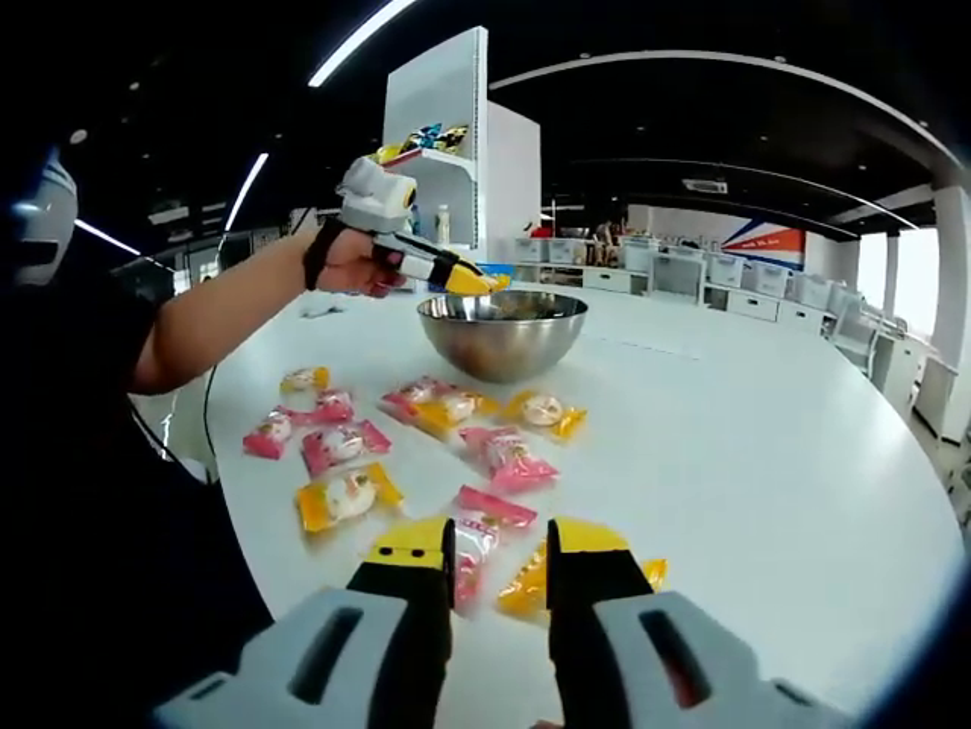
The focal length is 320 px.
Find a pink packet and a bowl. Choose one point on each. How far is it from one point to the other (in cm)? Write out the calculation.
Pink packet: pixel (501, 448), depth ≈ 22.7 cm
Bowl: pixel (507, 334), depth ≈ 29.4 cm
Difference across the image ≈ 8.9 cm
Depth difference = 29.4 − 22.7 = 6.7 cm
Total distance = √(difference across the image² + depth difference²) = √(8.9² + 6.7²) = 11.1 cm
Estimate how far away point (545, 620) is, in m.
0.116
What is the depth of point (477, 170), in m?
1.162
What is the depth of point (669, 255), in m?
1.991
